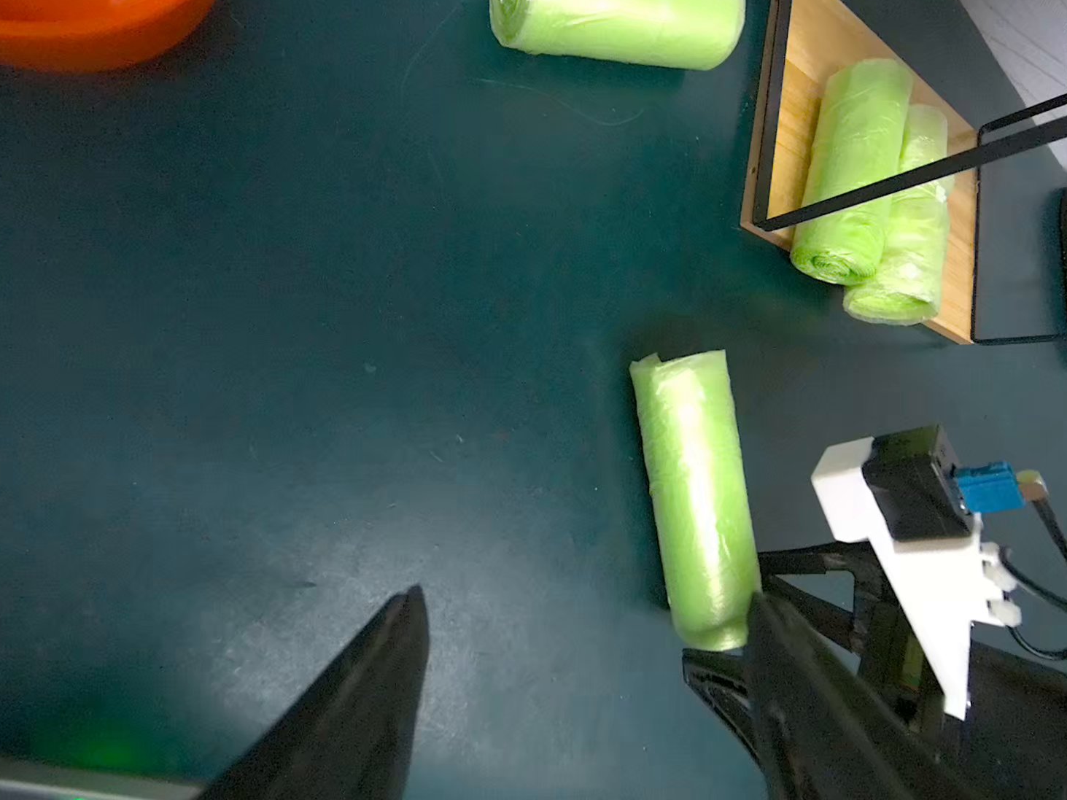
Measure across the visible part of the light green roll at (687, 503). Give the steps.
Real size ≈ 4.7 cm
Edges: (652, 509), (747, 493)
Size in the image = √((747 - 652)² + (509 - 493)²) = 96 px
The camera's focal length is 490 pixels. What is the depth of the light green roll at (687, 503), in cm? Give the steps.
Distance = focal length × real size / size in the image = 490 × 4.7 / 96 = 24.0 cm
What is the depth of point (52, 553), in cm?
16.1
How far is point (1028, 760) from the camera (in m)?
0.181
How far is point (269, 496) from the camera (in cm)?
19.1
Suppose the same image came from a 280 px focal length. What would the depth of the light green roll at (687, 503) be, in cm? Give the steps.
Distance = focal length × real size / size in the image = 280 × 4.7 / 96 = 13.7 cm
